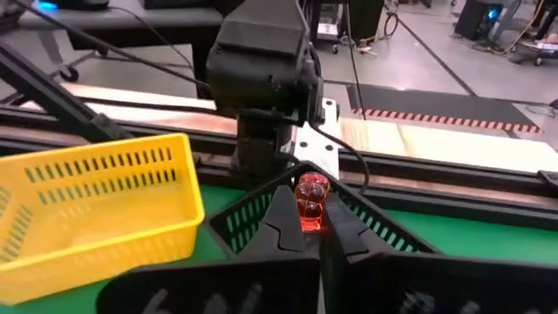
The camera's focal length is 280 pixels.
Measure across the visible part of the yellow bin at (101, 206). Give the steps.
Actual size ≈ 11.4 cm
Opposite edges: (86, 145), (105, 278)
Apparent size = √((105 − 86)² + (278 − 145)²) = 134 px
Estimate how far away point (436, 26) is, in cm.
458.9
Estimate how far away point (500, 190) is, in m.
0.33
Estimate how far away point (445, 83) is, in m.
2.80
